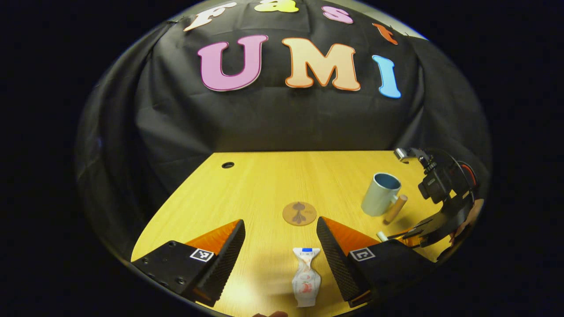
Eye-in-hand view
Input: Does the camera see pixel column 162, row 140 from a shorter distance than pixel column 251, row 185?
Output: no
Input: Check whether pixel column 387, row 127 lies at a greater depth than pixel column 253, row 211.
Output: yes
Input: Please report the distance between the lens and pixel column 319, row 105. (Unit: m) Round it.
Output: The estimated depth of pixel column 319, row 105 from the camera is 0.59m.
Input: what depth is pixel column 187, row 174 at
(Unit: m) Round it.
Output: The scene depth at pixel column 187, row 174 is 0.72m.
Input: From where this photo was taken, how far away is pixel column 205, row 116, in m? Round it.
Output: The depth of pixel column 205, row 116 is 0.57m.
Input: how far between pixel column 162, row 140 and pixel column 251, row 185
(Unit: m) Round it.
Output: As the crow flies, pixel column 162, row 140 to pixel column 251, row 185 is 0.61m.
